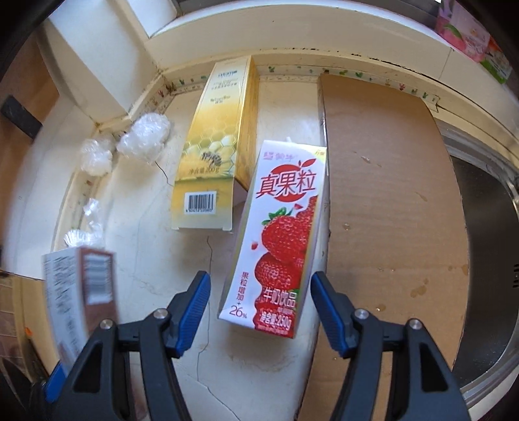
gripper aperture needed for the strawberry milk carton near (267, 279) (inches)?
1.9 inches
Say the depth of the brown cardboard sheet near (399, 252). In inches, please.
5.1 inches
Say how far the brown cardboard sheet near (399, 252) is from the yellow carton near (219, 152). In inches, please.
6.4 inches
